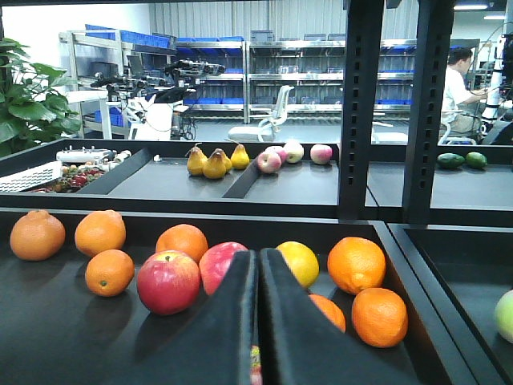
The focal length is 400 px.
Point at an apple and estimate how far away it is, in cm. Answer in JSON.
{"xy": [168, 277], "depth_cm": 57.2}
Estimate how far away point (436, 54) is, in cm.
69.3
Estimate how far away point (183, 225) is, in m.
0.718
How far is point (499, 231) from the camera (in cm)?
73.7
